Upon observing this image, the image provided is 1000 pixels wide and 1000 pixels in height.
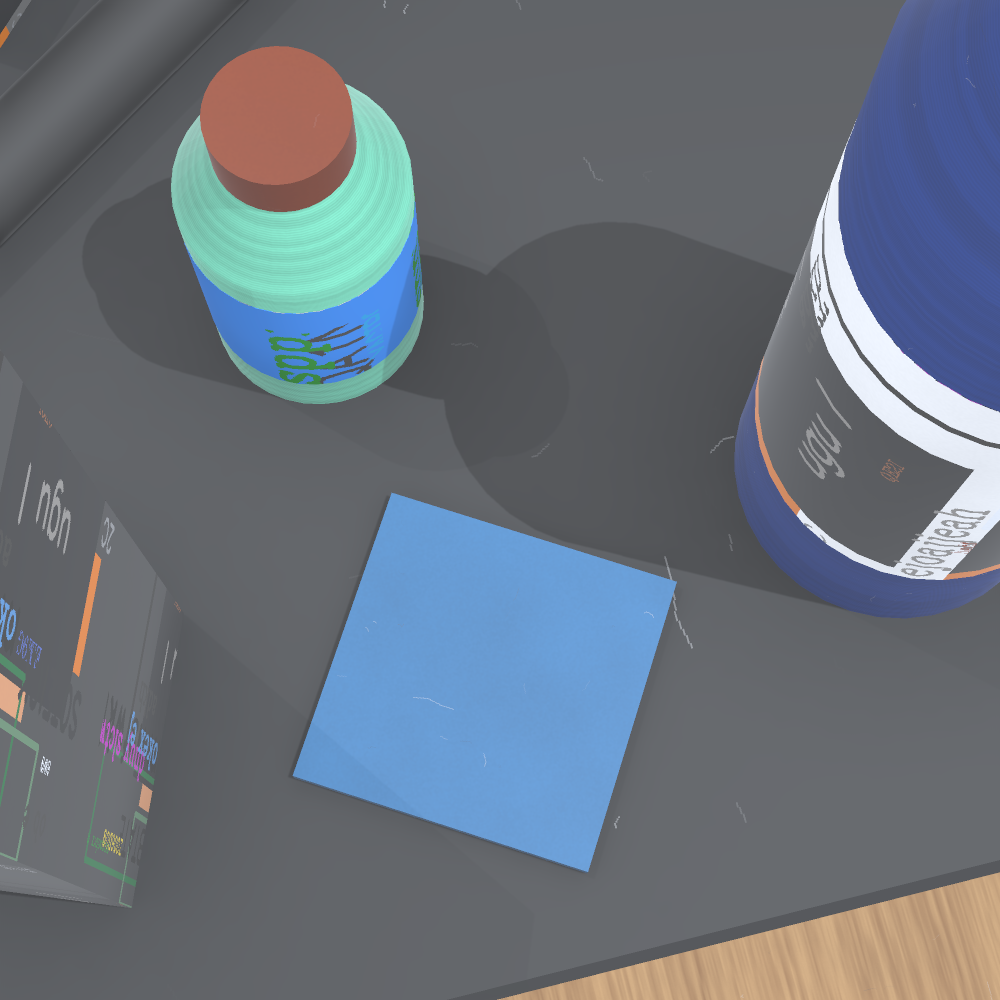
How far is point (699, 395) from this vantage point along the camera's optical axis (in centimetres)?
48.7

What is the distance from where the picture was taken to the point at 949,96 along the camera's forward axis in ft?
0.940

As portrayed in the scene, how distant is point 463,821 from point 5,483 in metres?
0.180

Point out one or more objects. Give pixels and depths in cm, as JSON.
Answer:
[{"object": "bottle", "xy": [301, 227], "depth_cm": 40.5}]

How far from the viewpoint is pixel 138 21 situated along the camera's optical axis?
0.485 meters

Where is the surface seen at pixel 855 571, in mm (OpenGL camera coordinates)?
(79, -16, -442)

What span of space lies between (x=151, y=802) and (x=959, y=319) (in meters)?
0.236

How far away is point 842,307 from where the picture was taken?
1.133 ft

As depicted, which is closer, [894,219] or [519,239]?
[894,219]

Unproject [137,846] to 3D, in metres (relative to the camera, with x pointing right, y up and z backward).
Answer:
(-0.082, -0.078, -0.450)

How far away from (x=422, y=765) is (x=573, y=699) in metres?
0.038

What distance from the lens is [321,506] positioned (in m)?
0.479

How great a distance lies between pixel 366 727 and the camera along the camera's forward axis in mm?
461

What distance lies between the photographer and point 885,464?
14.75 inches

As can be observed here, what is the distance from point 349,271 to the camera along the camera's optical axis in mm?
416

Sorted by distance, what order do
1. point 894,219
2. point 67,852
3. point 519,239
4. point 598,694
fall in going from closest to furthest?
1. point 894,219
2. point 67,852
3. point 598,694
4. point 519,239

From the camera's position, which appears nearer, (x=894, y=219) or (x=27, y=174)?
(x=894, y=219)

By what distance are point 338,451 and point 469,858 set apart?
10.2 cm
